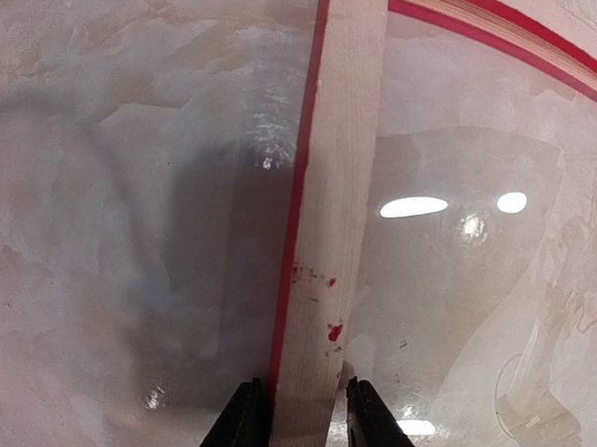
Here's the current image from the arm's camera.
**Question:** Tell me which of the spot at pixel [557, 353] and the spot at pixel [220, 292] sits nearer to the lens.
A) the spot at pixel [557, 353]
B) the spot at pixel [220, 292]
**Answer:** B)

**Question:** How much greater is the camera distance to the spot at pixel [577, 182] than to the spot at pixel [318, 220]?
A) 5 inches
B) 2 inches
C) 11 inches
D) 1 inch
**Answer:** D)

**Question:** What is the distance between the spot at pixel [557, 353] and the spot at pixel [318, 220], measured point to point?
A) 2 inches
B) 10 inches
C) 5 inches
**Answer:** C)

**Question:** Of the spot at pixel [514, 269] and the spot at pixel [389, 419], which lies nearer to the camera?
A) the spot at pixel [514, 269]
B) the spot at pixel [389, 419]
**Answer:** B)

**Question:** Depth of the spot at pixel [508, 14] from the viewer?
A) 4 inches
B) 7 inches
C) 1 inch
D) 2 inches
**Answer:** A)

